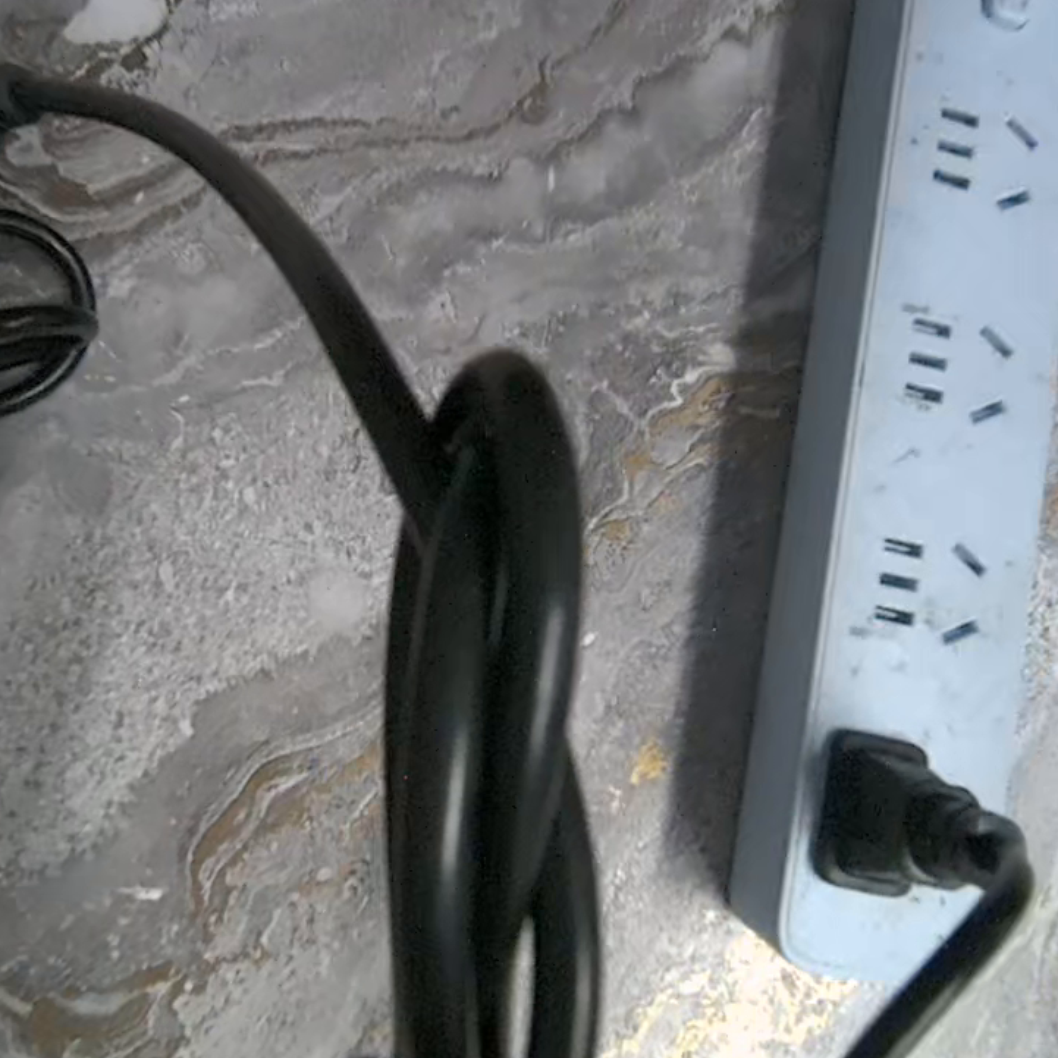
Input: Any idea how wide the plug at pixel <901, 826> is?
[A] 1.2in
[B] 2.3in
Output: [A]
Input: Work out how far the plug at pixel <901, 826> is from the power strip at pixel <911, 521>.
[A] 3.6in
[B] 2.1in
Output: [B]
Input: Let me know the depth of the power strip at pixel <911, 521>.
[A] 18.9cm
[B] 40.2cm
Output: [A]
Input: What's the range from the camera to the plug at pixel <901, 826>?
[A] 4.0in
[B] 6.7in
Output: [B]
